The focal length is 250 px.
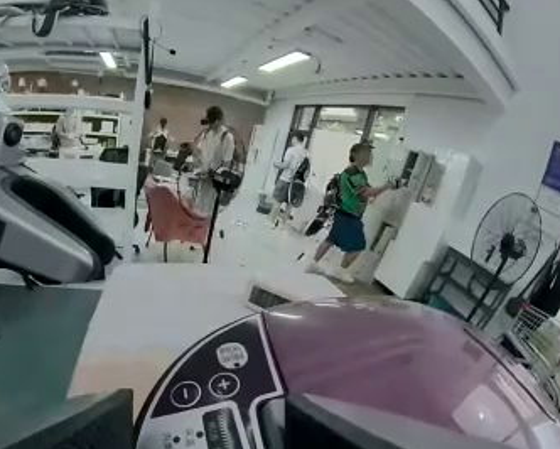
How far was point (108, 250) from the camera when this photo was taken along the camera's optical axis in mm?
175

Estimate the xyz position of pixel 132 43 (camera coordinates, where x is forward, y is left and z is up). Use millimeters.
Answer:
(1378, 876, 1257)

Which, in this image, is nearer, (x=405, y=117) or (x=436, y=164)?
(x=436, y=164)

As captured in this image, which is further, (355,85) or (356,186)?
(355,85)

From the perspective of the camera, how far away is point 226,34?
3.371m

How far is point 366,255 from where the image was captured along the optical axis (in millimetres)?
3406

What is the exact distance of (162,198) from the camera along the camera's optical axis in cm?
216.3

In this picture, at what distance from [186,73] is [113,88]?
5.112ft

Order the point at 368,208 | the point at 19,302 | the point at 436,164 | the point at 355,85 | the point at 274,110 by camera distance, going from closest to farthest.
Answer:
the point at 19,302
the point at 436,164
the point at 368,208
the point at 355,85
the point at 274,110

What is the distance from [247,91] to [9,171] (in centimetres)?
616.5

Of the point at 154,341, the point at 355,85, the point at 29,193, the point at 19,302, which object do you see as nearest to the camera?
the point at 29,193

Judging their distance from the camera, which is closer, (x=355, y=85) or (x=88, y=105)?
(x=88, y=105)

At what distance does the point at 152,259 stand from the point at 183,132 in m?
3.775

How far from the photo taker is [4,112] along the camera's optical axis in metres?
0.116

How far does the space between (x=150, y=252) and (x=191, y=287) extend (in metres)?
2.302

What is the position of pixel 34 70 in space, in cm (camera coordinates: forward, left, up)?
(355.7, 479.4, 364.5)

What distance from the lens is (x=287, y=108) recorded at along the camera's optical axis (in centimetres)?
566.7

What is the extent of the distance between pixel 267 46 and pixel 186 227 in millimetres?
2976

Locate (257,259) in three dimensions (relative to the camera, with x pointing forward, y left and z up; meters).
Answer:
(3.241, 0.280, -0.434)

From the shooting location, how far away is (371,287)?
317.7 cm

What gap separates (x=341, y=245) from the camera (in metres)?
3.115

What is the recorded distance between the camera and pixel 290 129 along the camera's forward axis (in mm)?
5743

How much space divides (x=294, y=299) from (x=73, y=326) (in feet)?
4.605
